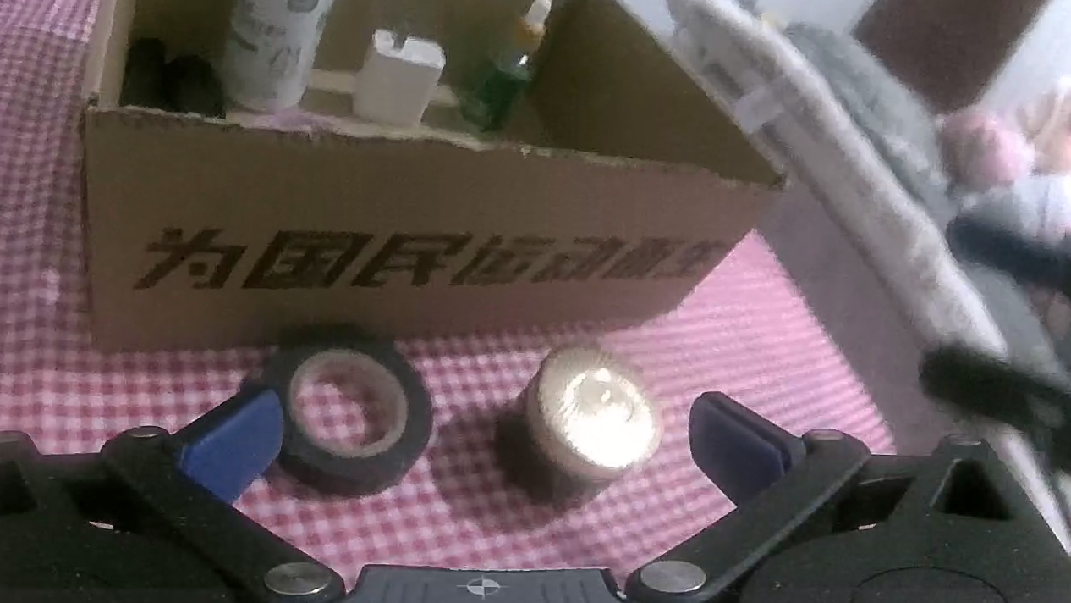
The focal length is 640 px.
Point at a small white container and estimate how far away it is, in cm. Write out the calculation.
Position in the image: (398, 76)
Endpoints: (360, 70), (435, 91)
Apparent span = sqrt((435 - 360)^2 + (91 - 70)^2) = 78 px
Physical span: about 4.5 cm
Distance from the camera = focal length * physical span / apparent span = 640 * 4.5 / 78 = 36.9 cm
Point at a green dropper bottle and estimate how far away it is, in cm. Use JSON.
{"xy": [509, 68], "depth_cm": 37.6}
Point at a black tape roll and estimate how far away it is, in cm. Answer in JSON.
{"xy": [348, 416], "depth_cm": 22.6}
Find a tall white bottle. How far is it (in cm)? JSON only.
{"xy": [288, 8], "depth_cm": 29.0}
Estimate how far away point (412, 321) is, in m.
0.259
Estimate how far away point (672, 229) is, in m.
0.278
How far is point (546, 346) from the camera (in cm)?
30.1
